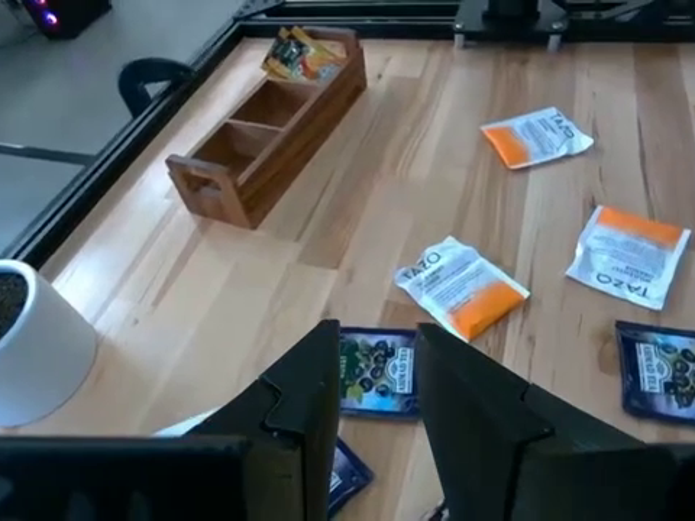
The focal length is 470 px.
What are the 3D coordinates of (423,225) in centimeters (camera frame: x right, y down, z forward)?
(6.4, -3.0, 39.6)

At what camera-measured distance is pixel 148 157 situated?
0.522m

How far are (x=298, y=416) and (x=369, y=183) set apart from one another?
39.0 centimetres

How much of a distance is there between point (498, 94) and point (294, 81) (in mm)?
218

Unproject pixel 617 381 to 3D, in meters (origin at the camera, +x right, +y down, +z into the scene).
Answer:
(0.167, 0.075, 0.289)

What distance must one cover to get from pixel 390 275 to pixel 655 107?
1.054 ft

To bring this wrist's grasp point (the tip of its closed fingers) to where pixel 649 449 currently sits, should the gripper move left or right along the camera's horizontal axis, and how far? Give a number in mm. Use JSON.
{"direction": "right", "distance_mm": 16}

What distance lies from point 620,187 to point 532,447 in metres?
0.403

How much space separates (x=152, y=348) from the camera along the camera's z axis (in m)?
0.354

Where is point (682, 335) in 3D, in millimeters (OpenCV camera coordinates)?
(214, 48, 299)

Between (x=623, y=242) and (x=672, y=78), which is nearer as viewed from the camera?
(x=623, y=242)

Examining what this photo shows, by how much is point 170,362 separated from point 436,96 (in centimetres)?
38.5

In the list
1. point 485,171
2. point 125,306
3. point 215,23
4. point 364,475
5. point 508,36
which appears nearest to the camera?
point 364,475

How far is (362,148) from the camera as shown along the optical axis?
47.6cm

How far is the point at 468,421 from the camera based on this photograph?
75 mm

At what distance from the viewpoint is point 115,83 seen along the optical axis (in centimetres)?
261.3

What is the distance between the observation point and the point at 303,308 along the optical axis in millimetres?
358

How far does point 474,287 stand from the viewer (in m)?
0.345

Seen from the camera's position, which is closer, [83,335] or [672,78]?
[83,335]

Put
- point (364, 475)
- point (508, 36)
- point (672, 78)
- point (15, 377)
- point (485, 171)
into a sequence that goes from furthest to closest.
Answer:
point (508, 36) > point (672, 78) > point (485, 171) > point (15, 377) > point (364, 475)

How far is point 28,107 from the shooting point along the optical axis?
2.571m

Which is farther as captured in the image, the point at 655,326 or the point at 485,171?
the point at 485,171

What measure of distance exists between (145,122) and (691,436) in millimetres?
569

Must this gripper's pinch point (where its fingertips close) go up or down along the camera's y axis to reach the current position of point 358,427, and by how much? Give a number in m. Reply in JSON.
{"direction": "down", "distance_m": 0.085}

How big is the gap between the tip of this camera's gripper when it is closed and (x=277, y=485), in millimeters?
70

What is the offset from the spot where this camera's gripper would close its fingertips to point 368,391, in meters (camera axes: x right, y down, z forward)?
(0.004, 0.065, 0.194)

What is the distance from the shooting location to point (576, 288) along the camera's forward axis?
1.101 ft
